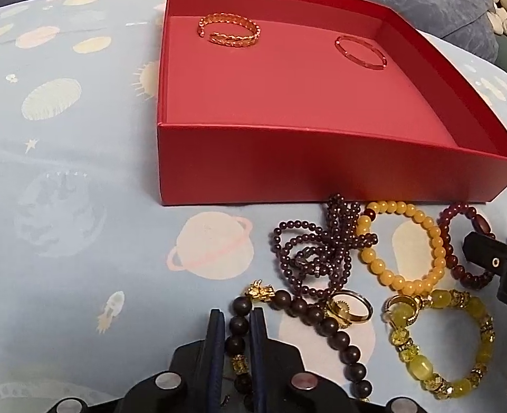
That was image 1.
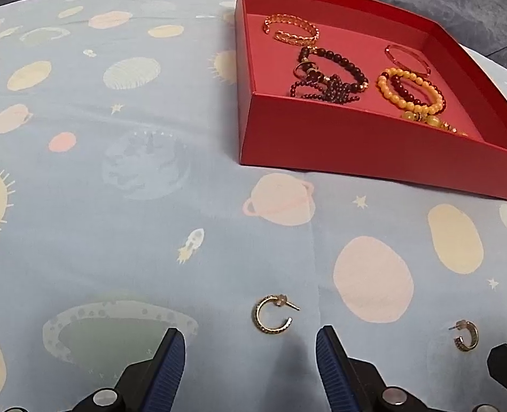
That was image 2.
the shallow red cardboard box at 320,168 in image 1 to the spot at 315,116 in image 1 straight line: 83 millimeters.
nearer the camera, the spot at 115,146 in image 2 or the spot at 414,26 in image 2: The spot at 115,146 in image 2.
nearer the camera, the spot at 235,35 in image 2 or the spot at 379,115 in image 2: The spot at 379,115 in image 2.
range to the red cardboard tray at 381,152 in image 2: 177 millimeters.
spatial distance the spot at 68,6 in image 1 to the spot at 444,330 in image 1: 467 millimeters.
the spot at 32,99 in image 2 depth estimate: 207 millimeters.
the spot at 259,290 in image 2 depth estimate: 148 millimeters.
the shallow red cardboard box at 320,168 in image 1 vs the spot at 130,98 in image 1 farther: The spot at 130,98 in image 1.
